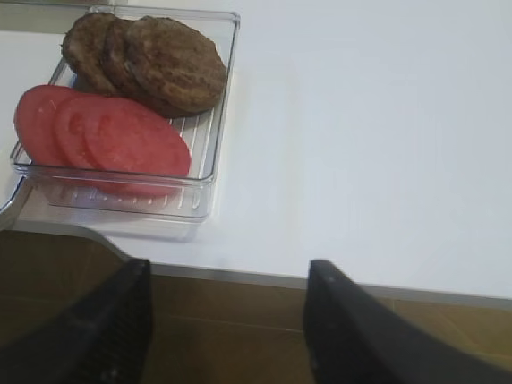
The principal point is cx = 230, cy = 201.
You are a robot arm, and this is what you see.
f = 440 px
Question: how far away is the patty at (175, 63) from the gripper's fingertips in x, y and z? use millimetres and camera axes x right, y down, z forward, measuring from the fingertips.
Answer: (-44, -138, 235)

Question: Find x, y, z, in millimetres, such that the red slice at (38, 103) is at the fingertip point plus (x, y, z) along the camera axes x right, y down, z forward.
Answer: (-130, -91, 175)

